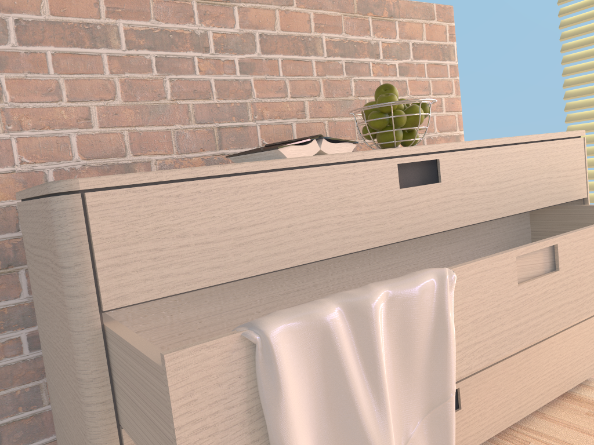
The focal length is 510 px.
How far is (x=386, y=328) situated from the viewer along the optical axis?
22.5 inches

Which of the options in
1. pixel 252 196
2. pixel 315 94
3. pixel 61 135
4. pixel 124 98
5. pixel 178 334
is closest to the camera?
pixel 252 196

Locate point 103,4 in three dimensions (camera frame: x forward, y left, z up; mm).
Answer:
(1042, 392, 441)

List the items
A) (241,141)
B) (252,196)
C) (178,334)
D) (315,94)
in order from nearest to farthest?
(252,196), (178,334), (241,141), (315,94)

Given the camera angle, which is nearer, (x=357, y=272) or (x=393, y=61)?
(x=357, y=272)

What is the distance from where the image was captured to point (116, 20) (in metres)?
1.06

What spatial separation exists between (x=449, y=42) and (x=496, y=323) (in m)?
1.19

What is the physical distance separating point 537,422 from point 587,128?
7.25ft

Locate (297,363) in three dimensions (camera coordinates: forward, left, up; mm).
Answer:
(501, -1, -138)

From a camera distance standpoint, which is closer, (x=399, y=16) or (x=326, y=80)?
(x=326, y=80)

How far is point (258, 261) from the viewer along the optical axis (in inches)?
28.7

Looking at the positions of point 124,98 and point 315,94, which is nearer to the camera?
point 124,98

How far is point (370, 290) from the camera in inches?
22.1

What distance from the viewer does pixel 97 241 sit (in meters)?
0.61

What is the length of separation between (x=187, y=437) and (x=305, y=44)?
1.09 meters

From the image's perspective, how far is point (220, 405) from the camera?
0.47 metres

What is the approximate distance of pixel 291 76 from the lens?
1296 millimetres

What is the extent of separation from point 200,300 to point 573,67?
2.78 meters

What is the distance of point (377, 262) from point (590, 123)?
2.34m

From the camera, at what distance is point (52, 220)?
1.99 ft

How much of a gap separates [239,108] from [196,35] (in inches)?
7.3

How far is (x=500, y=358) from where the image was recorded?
104 centimetres

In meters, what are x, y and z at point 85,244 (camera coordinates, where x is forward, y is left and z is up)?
(0.60, 0.25, -0.03)
